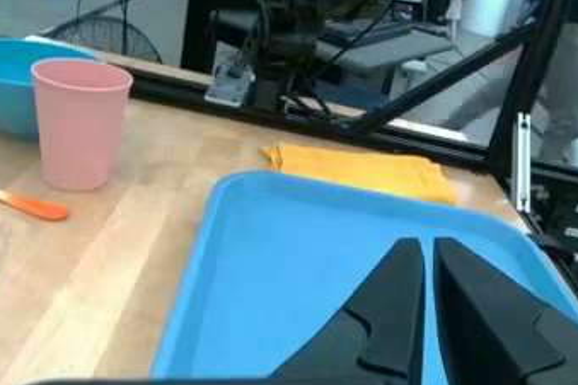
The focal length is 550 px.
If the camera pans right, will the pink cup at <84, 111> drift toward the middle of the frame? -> no
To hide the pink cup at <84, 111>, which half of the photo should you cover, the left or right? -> left
